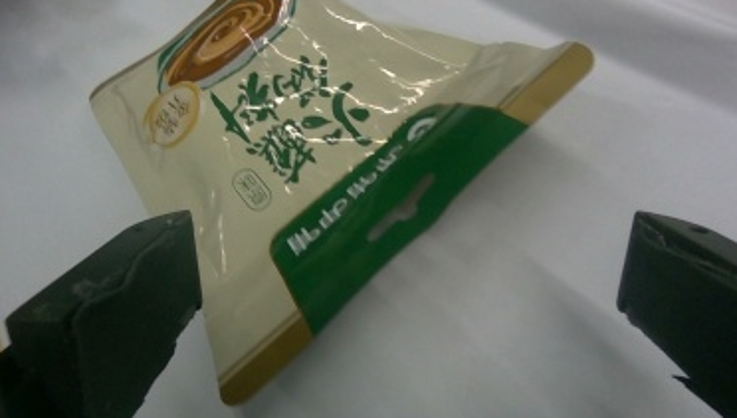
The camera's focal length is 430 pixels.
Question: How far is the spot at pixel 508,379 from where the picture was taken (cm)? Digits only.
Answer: 11.2

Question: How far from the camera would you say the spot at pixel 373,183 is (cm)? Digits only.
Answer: 13.6

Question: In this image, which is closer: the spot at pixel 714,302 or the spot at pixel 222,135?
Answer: spot at pixel 714,302

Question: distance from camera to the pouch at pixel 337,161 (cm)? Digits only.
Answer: 14.7

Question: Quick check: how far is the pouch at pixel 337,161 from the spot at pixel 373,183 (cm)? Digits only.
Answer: 1.8

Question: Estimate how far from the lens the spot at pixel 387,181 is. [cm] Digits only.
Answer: 13.2

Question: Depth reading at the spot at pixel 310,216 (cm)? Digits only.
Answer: 14.0

